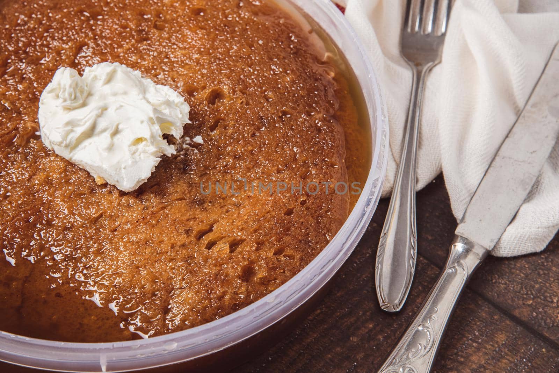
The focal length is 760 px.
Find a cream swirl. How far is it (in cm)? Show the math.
Position in the image: (111, 122)
Endpoints: (40, 104), (179, 137)
Span in the image = sqrt((179 - 40)**2 + (137 - 104)**2) = 143 px
Real span ~ 6.4 cm
Depth = focal length * real span / span in the image = 760 * 6.4 / 143 = 34.0 cm
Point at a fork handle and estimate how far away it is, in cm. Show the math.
Position in the image: (402, 212)
Endpoints: (390, 311), (422, 65)
Span in the image = sqrt((422 - 390)**2 + (311 - 65)**2) = 248 px
Real span ~ 12.5 cm
Depth = focal length * real span / span in the image = 760 * 12.5 / 248 = 38.3 cm
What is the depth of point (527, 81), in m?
0.413
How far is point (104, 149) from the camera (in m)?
0.334
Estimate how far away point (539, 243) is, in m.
0.386
